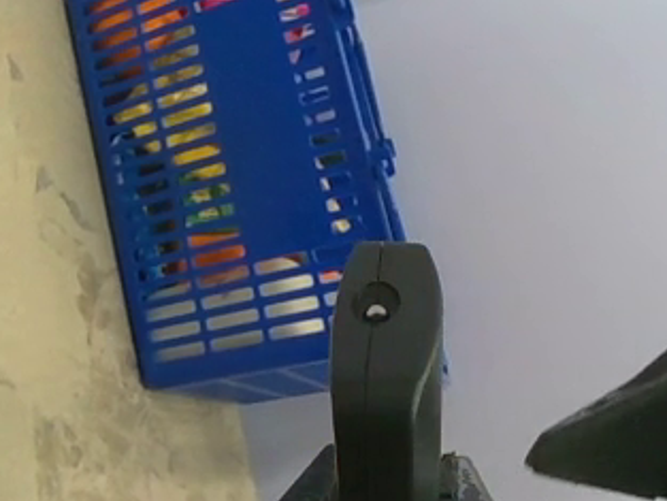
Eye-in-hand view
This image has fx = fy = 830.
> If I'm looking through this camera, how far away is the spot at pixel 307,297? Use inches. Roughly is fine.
23 in.
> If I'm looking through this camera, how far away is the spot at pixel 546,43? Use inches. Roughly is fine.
36 in.
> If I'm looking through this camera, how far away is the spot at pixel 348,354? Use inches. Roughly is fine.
4 in.
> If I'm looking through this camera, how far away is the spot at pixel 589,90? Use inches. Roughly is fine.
35 in.
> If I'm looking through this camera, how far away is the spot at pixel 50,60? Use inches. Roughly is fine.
24 in.
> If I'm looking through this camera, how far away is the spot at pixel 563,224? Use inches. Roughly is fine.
33 in.
